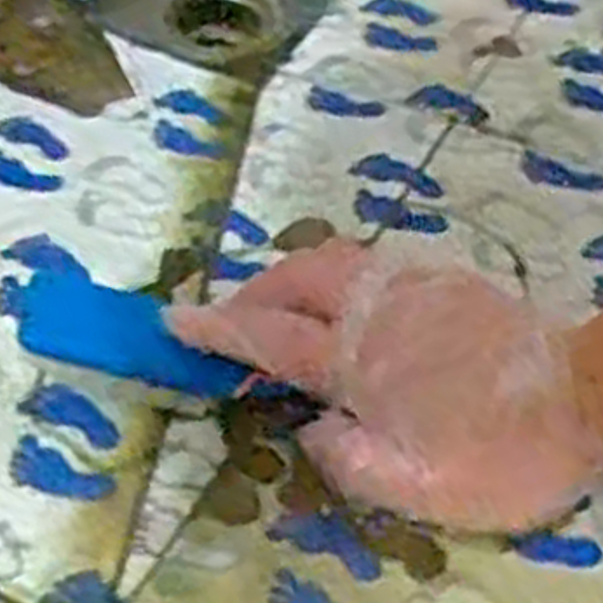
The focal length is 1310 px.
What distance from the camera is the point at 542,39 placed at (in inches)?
25.70

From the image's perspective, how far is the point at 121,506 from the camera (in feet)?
1.449

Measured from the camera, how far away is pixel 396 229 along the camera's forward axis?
1.792 ft

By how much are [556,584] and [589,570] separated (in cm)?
1.4

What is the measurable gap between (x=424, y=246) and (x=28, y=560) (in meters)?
0.204

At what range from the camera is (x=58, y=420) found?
46.3cm

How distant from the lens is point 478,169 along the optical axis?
577 mm

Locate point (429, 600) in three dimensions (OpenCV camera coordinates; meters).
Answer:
(0.040, 0.093, 0.429)

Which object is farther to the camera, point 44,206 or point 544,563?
point 44,206

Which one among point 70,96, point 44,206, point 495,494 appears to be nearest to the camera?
point 495,494

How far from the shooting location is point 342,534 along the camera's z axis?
1.448 feet

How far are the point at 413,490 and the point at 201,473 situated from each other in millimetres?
76

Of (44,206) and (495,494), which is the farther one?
(44,206)

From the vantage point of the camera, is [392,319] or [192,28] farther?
[192,28]

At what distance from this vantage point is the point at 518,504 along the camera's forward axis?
1.414ft

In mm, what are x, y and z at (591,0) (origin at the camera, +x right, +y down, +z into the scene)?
(148, -154, 673)

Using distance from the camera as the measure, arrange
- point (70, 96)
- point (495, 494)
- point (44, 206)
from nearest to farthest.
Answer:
1. point (495, 494)
2. point (44, 206)
3. point (70, 96)

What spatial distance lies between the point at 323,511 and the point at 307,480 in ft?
0.043

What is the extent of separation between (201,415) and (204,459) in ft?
0.052

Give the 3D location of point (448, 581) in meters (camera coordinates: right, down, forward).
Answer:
(0.046, 0.088, 0.435)

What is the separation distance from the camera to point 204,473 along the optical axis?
18.01 inches

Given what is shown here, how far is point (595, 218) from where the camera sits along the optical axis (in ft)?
1.841

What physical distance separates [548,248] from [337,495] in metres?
0.155
